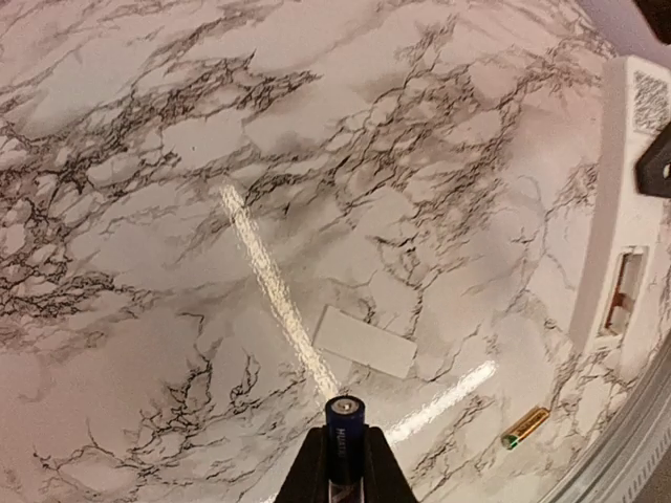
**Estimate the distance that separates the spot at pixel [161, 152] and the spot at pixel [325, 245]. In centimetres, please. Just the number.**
12.7

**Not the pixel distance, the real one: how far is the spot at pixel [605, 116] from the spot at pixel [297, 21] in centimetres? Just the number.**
25.1

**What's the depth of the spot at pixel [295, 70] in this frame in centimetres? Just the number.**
24.4

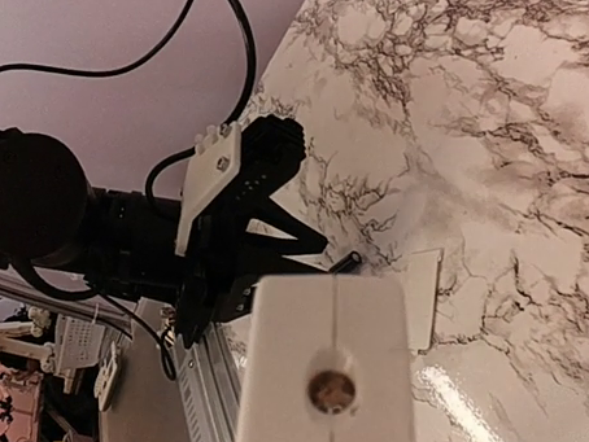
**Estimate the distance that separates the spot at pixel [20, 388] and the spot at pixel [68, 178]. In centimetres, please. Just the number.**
397.8

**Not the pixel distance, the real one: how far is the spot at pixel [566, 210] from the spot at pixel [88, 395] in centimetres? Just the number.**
366.8

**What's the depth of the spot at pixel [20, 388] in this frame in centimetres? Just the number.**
313.8

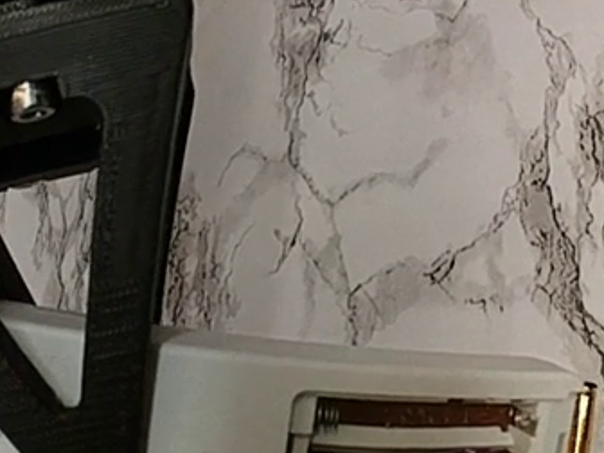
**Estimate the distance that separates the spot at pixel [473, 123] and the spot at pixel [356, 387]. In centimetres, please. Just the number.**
16.1

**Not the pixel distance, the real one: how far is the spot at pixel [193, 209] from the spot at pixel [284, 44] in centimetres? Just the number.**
9.8

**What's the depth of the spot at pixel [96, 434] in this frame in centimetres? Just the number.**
9.0

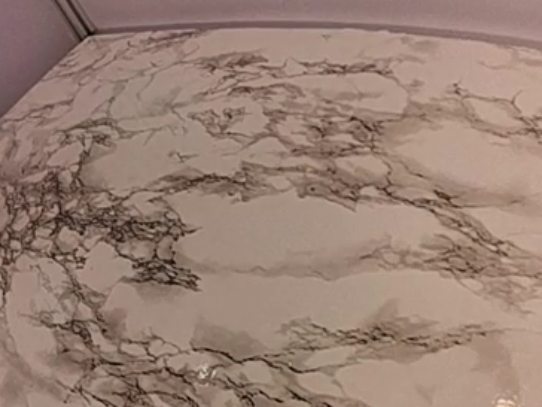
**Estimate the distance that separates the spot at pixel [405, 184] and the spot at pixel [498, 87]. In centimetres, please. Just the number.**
12.7

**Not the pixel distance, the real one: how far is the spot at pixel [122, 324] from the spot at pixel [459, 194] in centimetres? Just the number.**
25.0

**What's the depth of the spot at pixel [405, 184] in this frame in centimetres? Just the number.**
35.0

